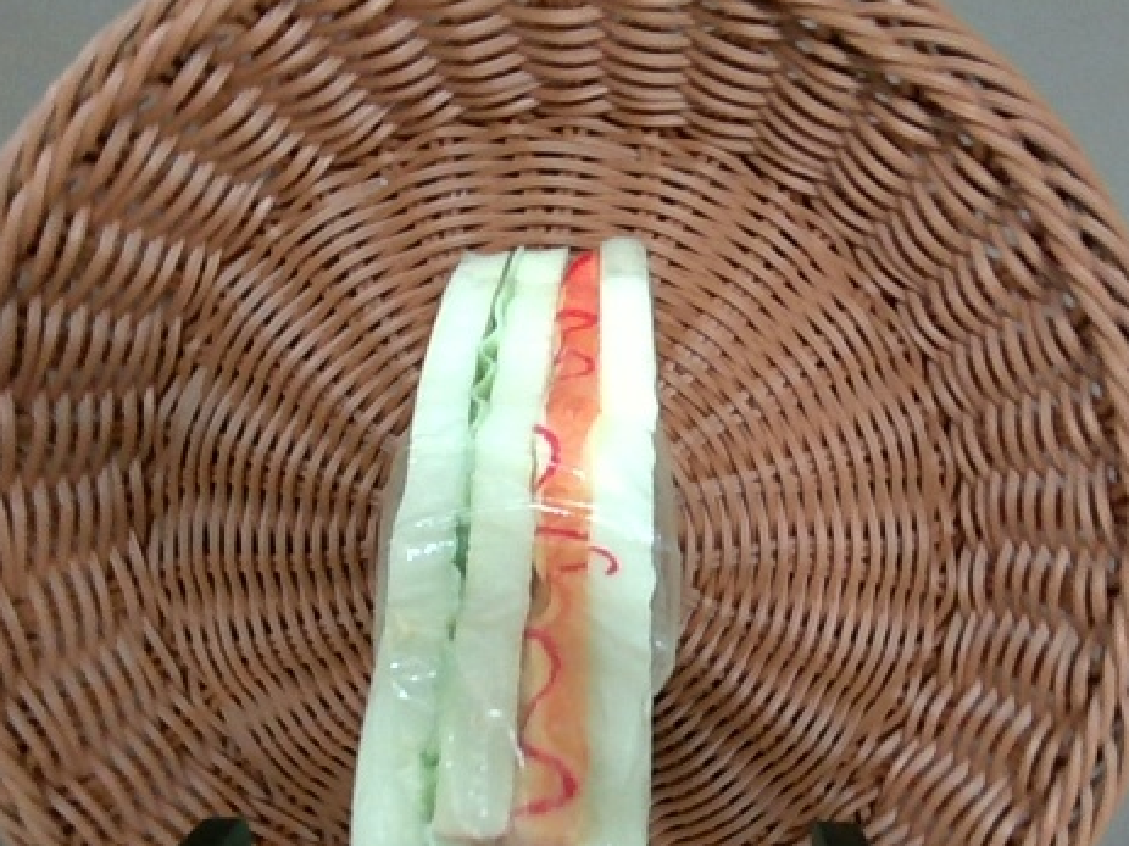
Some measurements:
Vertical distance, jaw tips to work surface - 11.2 cm
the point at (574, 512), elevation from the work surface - 9.7 cm
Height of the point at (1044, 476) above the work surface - 3.7 cm
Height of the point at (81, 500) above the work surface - 2.5 cm
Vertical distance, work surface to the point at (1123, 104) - 0.0 cm
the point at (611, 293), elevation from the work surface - 6.4 cm
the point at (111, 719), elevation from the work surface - 3.0 cm
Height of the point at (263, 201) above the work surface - 1.6 cm
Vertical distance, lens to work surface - 26.4 cm
